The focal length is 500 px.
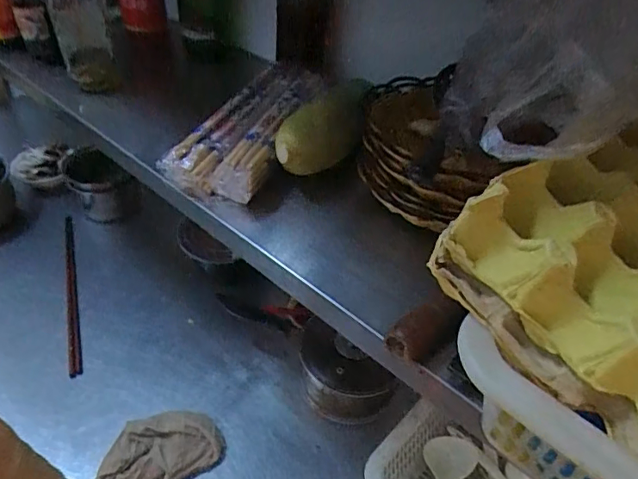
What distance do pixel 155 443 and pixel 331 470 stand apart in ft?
0.827

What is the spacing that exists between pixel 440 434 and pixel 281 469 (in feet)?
0.772

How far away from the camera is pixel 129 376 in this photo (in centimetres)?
79.4

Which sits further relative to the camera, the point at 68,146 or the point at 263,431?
the point at 68,146

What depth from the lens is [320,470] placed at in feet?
2.339

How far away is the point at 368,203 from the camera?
513 millimetres

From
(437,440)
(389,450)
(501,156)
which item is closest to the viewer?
(501,156)

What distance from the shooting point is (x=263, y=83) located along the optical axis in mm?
601

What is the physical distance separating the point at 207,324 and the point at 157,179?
15.24 inches

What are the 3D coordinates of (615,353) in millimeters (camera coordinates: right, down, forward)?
(141, 55, 252)

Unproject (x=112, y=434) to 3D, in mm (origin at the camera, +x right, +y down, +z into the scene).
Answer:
(-299, 282, 704)

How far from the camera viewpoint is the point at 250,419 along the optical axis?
0.756 meters

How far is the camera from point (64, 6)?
57.1 cm

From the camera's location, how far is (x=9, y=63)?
0.685 metres

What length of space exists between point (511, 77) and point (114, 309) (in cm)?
78.7

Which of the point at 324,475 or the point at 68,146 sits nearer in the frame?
the point at 324,475

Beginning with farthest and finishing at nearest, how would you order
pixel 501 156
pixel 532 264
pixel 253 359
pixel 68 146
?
pixel 68 146
pixel 253 359
pixel 501 156
pixel 532 264

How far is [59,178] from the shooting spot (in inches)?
39.00

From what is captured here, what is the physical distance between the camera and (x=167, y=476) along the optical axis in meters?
0.669

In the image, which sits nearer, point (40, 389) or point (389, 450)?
point (389, 450)

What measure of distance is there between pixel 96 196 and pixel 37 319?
0.840 ft

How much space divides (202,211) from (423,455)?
1.542 ft

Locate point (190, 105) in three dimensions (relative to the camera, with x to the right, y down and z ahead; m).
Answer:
(-0.222, -0.231, 0.851)
